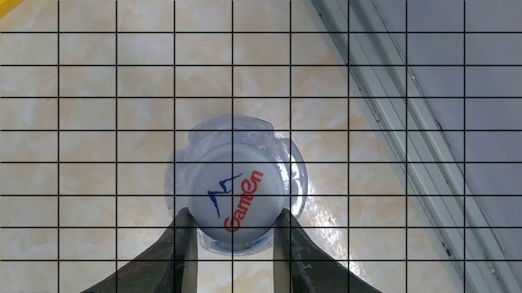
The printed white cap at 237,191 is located 0.02 m from the end effector's fingertips.
